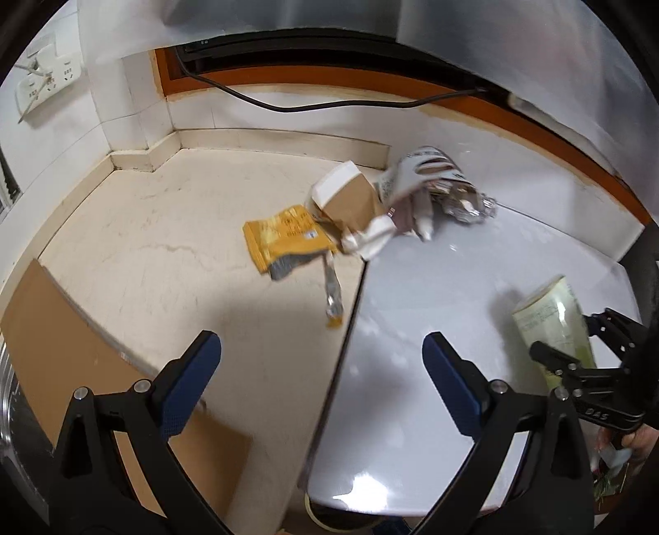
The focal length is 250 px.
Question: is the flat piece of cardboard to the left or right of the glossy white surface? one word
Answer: left

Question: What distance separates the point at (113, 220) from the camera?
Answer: around 28.8 cm

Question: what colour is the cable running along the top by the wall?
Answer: black

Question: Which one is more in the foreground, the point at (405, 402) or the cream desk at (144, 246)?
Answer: the point at (405, 402)

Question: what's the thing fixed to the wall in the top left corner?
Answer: a power outlet

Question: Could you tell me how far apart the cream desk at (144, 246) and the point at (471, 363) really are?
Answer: around 33.3 cm

